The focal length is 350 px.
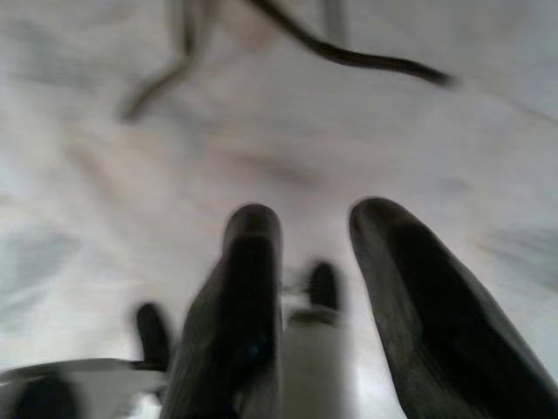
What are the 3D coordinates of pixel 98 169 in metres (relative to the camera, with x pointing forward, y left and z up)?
(0.753, 0.385, 0.076)

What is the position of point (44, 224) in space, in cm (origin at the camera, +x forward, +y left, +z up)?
(75.7, 50.5, -4.3)

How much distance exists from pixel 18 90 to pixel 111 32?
0.258 metres

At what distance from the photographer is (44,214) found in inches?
29.97

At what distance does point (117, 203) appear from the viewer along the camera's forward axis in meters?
0.733

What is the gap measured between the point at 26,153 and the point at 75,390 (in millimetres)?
656

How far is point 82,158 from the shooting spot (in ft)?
2.507

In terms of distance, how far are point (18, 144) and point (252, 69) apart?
562 millimetres

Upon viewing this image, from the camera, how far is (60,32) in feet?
2.646

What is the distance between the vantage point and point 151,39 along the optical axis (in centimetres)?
76.8

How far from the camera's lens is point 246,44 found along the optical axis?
73.0 centimetres

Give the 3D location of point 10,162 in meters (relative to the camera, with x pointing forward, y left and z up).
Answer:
(0.795, 0.609, 0.096)

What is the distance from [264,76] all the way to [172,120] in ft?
0.702

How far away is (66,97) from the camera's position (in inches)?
31.05

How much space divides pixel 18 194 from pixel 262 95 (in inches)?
23.11

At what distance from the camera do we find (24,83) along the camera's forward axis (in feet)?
2.658

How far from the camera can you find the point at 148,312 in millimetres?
657

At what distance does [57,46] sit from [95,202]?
38.2cm
